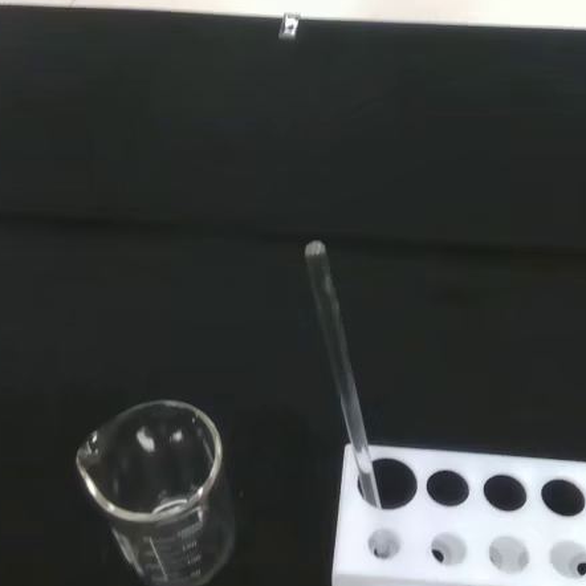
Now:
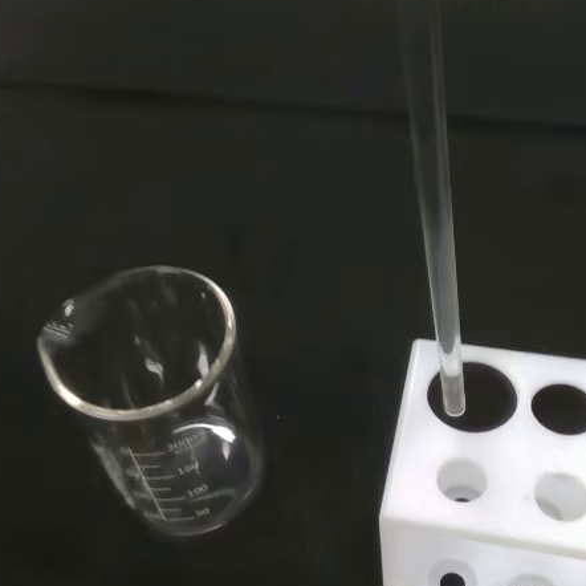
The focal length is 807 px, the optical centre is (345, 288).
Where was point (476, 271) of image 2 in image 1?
[382, 365]
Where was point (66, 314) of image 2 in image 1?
[93, 441]
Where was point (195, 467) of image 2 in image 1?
[194, 545]
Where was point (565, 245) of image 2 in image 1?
[446, 341]
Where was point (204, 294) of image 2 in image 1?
[194, 420]
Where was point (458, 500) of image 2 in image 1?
[382, 557]
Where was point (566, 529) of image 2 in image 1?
[451, 571]
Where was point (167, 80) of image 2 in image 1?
[119, 205]
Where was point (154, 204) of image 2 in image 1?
[122, 320]
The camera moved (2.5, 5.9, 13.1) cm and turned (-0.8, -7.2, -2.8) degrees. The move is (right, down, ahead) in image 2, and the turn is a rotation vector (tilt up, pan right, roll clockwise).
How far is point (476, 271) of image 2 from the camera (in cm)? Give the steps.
Match in image 1: (382, 365)
Lens distortion: small
Without the rotation = (382, 365) rotated by (0.8, 7.2, 2.8) degrees = (481, 359)
Parallax in y = 359 - 271 = 88 px
Pixels from centre = 359 - 288 = 71 px
Depth = (focal length · move down - pixels from centre · move ahead) / parallax = (807 · 5.9 - 71 · 13.1) / 88 = (4761.3 - 930.1) / 88 = 3831.2 / 88 = 43.5 cm
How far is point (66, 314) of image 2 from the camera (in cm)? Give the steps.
Match in image 1: (93, 441)
Lens distortion: small
Without the rotation = (93, 441) rotated by (0.8, 7.2, 2.8) degrees = (194, 415)
Parallax in x = 194 - 66 = 128 px
Pixels from centre = 194 - 345 = -151 px
Depth = (focal length · move right - pixels from centre · move ahead) / parallax = (807 · 2.5 - (-151) · 13.1) / 128 = (2017.5 - (-1978.1)) / 128 = 3995.6 / 128 = 31.2 cm
